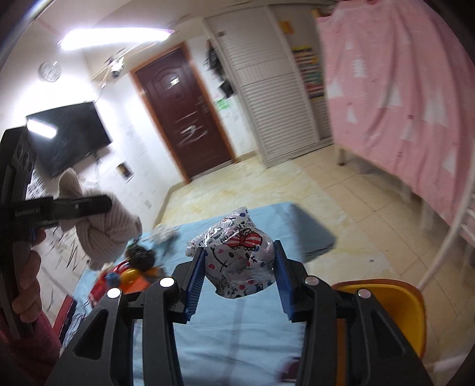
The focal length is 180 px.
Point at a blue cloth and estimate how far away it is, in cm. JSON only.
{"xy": [237, 341], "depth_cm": 15.9}
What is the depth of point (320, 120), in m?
1.993
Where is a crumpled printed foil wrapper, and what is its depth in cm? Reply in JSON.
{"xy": [234, 255], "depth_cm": 11.6}
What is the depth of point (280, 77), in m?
1.658
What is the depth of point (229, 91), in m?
1.715
